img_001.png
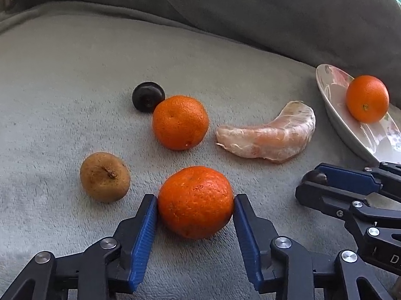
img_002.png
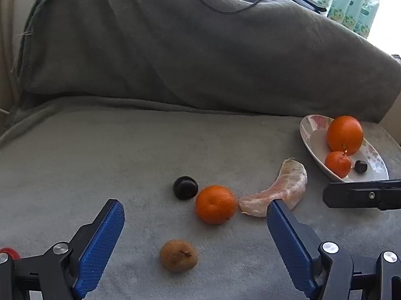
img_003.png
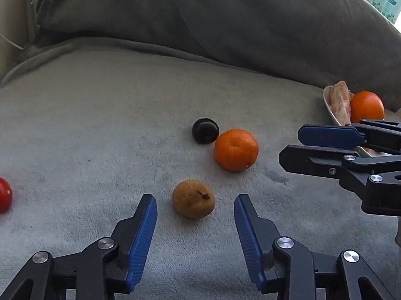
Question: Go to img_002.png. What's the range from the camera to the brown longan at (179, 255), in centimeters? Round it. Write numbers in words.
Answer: Sixteen centimetres.

